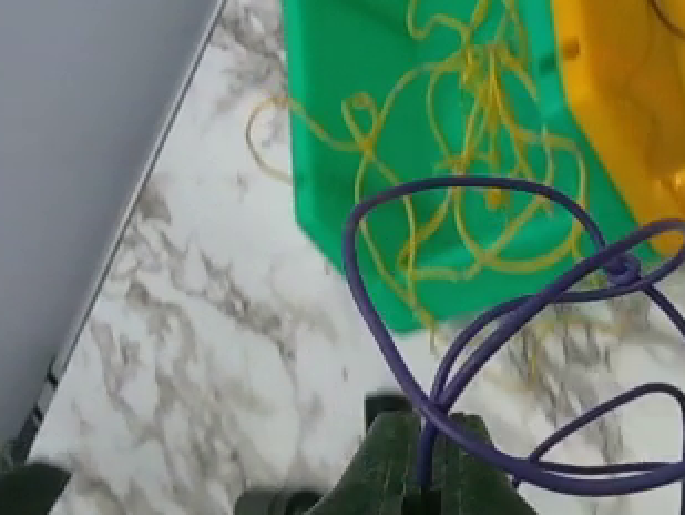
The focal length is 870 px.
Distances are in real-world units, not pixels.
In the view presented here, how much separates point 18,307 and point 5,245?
0.165 feet

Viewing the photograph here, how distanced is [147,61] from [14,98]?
85mm

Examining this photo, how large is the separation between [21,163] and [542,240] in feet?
1.320

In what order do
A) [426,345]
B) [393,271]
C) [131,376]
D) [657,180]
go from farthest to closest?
[131,376] → [426,345] → [393,271] → [657,180]

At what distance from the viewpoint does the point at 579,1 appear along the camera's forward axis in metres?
0.264

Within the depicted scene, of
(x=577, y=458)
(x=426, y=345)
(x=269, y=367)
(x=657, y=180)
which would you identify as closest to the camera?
(x=657, y=180)

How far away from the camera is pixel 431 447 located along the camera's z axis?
0.118 meters

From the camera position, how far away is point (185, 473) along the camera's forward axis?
1.632ft

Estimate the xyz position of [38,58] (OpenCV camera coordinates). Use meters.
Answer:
(-0.181, -0.119, 0.565)

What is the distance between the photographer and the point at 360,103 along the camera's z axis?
0.354 meters

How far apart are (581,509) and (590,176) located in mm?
132

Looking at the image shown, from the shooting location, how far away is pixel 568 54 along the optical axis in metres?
0.262

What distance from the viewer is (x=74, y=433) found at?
0.586 m

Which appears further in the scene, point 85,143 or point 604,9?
point 85,143

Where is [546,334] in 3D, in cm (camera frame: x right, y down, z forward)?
(8.2, 3.1, 34.3)

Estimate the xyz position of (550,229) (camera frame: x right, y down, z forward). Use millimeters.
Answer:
(71, -10, 292)

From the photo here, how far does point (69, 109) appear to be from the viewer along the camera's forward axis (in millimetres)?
590

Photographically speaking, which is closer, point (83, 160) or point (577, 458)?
point (577, 458)

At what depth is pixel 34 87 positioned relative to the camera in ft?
1.873

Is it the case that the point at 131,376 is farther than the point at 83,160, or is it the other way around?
the point at 83,160

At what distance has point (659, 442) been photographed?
30.1 centimetres

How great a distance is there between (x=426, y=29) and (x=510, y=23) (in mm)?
44

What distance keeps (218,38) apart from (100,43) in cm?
8.6
